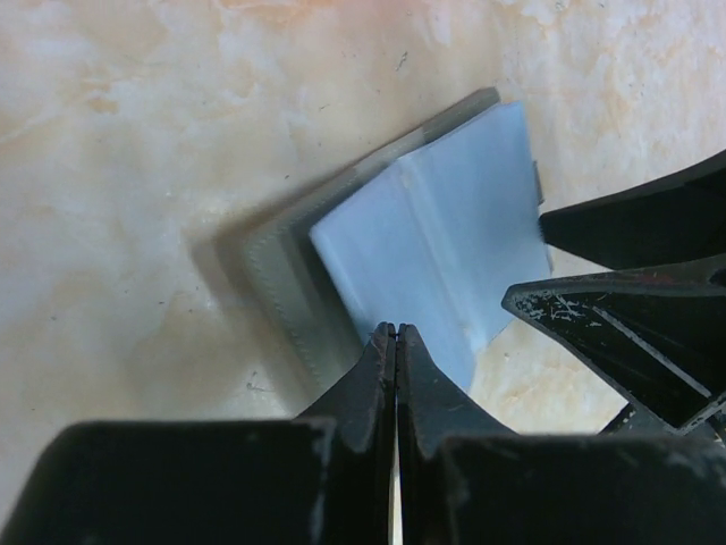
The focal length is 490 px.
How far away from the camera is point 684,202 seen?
7.65 inches

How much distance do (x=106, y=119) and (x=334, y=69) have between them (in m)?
0.080

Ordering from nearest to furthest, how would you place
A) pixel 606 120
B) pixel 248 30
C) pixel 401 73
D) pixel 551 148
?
1. pixel 248 30
2. pixel 401 73
3. pixel 551 148
4. pixel 606 120

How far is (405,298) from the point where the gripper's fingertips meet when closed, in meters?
0.041

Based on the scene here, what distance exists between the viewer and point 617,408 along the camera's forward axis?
0.326m

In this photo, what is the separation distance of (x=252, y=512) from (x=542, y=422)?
0.266 meters

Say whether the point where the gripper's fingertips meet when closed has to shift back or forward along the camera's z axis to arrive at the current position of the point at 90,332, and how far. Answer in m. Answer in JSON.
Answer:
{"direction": "back", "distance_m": 0.018}

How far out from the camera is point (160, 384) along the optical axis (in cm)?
14.2

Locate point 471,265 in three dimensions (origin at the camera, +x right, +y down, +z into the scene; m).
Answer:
(0.048, -0.003, 0.214)

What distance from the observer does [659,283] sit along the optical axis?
0.491 ft

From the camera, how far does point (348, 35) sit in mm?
181

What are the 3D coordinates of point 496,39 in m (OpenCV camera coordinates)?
(0.066, -0.115, 0.237)

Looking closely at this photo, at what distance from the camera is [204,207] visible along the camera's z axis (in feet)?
0.489

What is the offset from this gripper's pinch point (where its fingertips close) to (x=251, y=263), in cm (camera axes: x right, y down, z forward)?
(-4.6, -2.2, 0.9)

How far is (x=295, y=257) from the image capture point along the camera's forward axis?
0.545 feet

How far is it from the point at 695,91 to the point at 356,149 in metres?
0.406

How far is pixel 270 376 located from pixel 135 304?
48 millimetres

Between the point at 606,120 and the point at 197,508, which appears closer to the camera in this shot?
the point at 197,508

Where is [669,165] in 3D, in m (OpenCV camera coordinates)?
(0.251, -0.088, 0.381)

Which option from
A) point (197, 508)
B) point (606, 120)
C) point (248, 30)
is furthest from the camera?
point (606, 120)

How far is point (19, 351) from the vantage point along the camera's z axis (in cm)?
12.2

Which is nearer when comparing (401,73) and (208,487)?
(208,487)

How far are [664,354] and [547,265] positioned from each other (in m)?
0.095

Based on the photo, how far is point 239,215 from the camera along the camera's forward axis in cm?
15.6

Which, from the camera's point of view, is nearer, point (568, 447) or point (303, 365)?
point (568, 447)

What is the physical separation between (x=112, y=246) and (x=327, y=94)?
8.8 centimetres

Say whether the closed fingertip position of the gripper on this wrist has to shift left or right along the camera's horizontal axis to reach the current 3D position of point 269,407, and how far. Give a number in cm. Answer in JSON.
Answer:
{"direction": "left", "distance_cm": 4.1}
